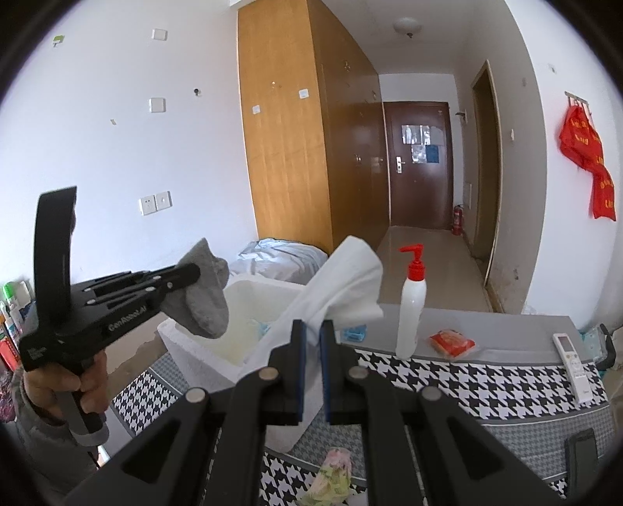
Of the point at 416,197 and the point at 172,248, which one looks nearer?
the point at 172,248

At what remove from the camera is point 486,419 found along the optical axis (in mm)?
219

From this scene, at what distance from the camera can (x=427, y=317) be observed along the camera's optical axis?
1.521 feet

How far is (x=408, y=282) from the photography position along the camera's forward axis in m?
0.337

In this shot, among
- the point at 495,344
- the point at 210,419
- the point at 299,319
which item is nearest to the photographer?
the point at 210,419

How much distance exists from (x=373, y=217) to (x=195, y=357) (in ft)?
8.534

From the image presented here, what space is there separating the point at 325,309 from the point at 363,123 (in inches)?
94.92

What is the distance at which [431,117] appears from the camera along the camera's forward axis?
8.944ft

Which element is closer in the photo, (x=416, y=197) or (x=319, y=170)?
(x=319, y=170)

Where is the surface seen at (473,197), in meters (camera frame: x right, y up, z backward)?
(1.981, 0.824, -2.359)

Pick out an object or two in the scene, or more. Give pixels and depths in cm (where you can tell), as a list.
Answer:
- foam box (187, 343): 22.7 cm
- red packet (452, 343): 35.5 cm
- blue packet (354, 333)
- white pump bottle (411, 311): 33.5 cm
- white cloth (347, 280): 12.6 cm
- remote (572, 362)

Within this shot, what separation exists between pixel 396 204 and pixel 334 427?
3724mm

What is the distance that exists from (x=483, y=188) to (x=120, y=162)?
9.880ft

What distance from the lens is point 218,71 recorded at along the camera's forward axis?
1080 millimetres

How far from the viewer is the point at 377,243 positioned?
282.2 cm

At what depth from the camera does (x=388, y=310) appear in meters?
0.509

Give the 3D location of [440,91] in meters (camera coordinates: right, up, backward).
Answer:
(1.917, 2.595, -2.464)

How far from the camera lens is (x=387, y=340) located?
425mm
